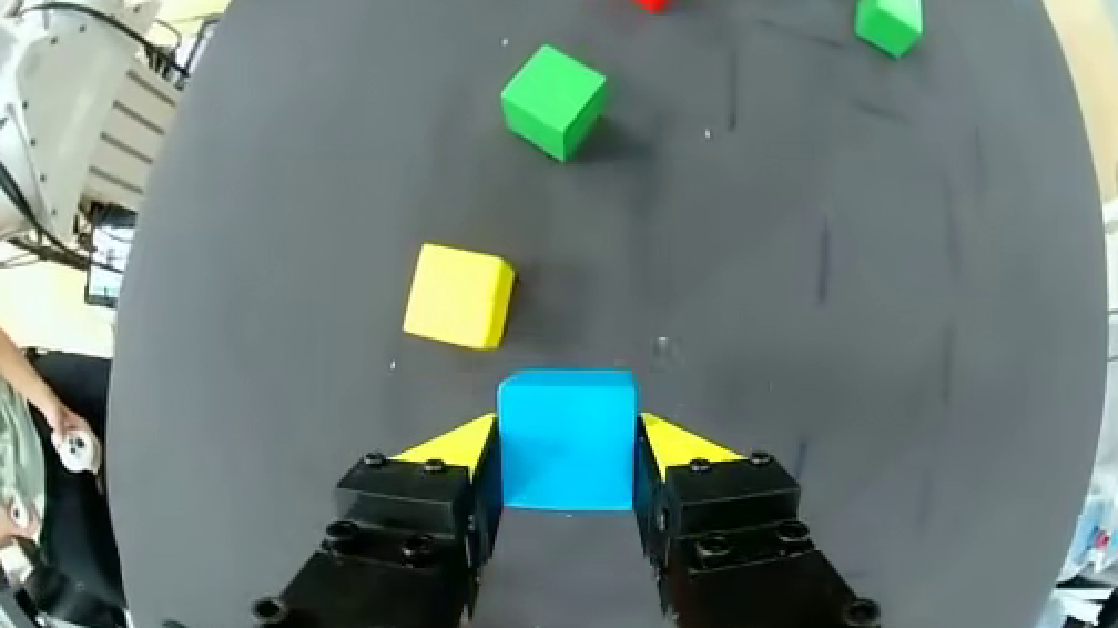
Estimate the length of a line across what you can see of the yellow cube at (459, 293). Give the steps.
True size ~ 3.1 cm
Edge pixels: (450, 343), (468, 252)
Size in pixels = sqrt((468 - 450)**2 + (343 - 252)**2) = 93 px
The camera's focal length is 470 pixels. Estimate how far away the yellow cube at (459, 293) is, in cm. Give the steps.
Depth = focal length * true size / size in pixels = 470 * 3.1 / 93 = 15.7 cm
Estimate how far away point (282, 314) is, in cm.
18.1
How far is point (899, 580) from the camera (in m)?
0.150
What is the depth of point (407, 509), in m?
0.065
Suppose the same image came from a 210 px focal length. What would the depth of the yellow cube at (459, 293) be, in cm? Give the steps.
Depth = focal length * true size / size in pixels = 210 * 3.1 / 93 = 7.0 cm
